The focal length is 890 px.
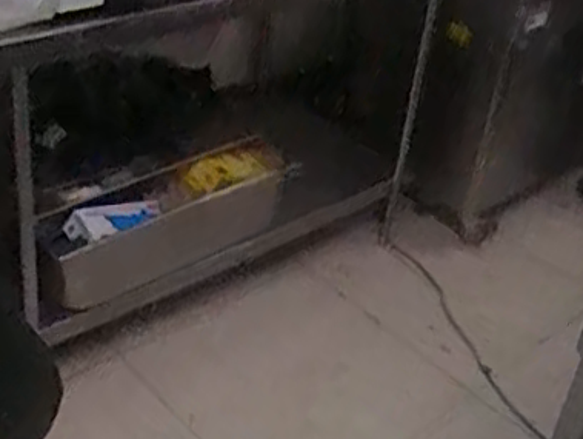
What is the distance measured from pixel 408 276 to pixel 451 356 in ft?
0.808

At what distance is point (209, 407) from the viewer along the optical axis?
2.025 meters

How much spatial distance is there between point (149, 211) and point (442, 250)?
71.9 centimetres

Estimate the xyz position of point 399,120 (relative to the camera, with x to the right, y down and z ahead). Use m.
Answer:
(0.246, -0.225, 2.016)

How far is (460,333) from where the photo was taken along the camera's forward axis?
201.6 cm

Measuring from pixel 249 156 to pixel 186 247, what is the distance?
0.761 feet

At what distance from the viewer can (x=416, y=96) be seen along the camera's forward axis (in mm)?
1916

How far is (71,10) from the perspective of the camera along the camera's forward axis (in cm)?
140.7

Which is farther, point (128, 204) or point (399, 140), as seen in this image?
point (399, 140)

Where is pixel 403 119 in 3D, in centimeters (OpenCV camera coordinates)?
(25.4, -22.6, 199.6)

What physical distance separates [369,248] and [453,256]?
21.7 cm

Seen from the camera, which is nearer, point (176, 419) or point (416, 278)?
point (176, 419)

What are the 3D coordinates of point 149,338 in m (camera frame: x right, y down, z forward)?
(-0.319, 0.267, 2.044)

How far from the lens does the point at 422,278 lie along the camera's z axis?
212.8 cm

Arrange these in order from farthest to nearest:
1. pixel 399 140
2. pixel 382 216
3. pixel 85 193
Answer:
pixel 382 216 → pixel 399 140 → pixel 85 193

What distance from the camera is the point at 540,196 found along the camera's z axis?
221.3 centimetres

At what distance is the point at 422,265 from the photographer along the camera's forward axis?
7.033ft

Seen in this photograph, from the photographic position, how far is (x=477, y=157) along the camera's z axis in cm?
184.6

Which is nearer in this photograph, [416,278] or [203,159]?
[203,159]

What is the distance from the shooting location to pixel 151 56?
2.185 m

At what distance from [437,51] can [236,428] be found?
916 mm

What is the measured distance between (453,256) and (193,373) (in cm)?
67.5

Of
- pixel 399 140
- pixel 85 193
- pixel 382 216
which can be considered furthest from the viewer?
pixel 382 216
